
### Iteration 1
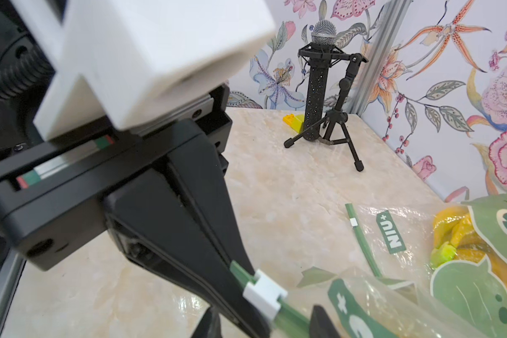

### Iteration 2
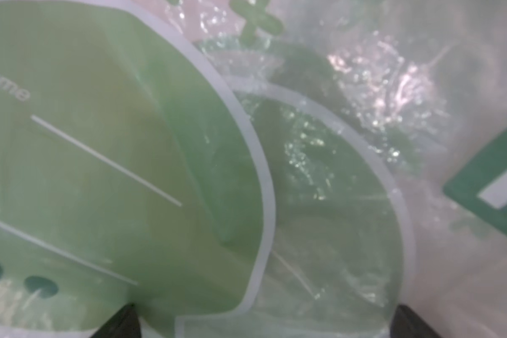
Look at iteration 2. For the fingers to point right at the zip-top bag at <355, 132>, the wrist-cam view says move up.
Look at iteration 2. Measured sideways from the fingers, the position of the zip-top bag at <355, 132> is 3cm to the right.
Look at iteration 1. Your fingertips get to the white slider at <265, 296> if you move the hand 0cm to the left, 0cm up and 1cm forward.
